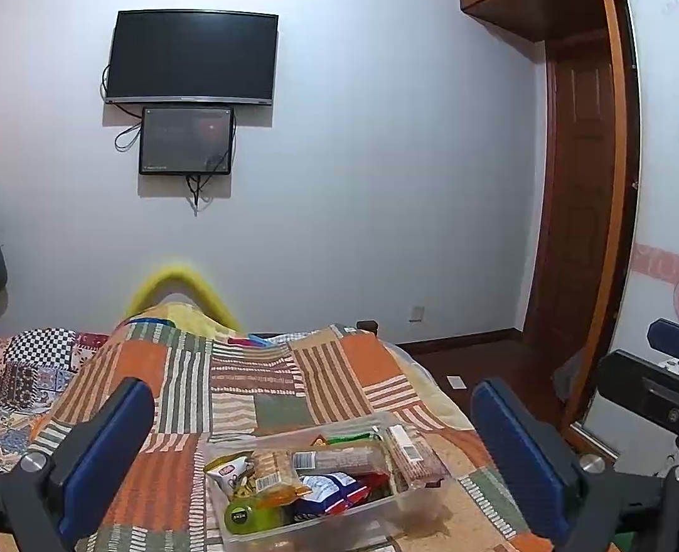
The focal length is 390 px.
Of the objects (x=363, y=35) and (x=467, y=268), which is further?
(x=467, y=268)

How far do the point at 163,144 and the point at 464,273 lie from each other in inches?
68.28

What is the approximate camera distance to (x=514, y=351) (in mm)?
2261

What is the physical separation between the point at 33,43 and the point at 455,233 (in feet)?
7.868

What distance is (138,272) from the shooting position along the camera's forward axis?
154.7 centimetres

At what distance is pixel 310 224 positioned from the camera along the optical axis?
178.4cm

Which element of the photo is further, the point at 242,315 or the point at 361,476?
the point at 242,315

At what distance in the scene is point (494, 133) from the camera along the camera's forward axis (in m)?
2.030

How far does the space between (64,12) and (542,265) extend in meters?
2.960

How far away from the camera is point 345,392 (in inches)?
31.42

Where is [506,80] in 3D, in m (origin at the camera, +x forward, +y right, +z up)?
(1.978, 1.034, 1.180)

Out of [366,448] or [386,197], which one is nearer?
[366,448]

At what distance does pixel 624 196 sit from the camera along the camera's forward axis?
3.506 feet

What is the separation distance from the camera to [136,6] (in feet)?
4.019

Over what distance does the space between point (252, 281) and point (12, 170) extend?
1275mm

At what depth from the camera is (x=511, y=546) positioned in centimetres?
31.8

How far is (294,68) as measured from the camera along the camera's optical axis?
61.70 inches

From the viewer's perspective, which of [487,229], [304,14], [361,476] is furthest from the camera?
[487,229]

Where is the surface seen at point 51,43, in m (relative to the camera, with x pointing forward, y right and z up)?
(1.117, -1.266, 1.041)

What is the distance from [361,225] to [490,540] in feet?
5.365

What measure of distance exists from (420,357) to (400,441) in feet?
5.916

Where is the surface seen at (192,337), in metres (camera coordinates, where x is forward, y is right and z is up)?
(0.922, -0.370, -0.158)

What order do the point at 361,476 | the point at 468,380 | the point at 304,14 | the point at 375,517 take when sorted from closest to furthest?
the point at 375,517
the point at 361,476
the point at 304,14
the point at 468,380
